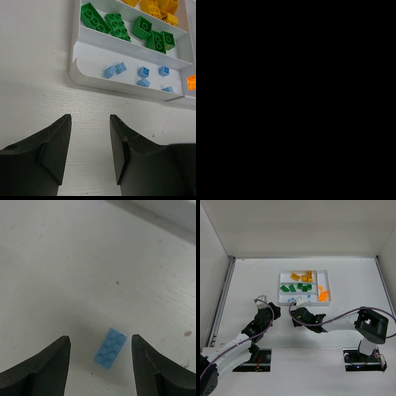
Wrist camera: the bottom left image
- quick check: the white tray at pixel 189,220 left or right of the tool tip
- Right.
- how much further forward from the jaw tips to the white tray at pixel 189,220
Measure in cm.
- ~8.2 cm.
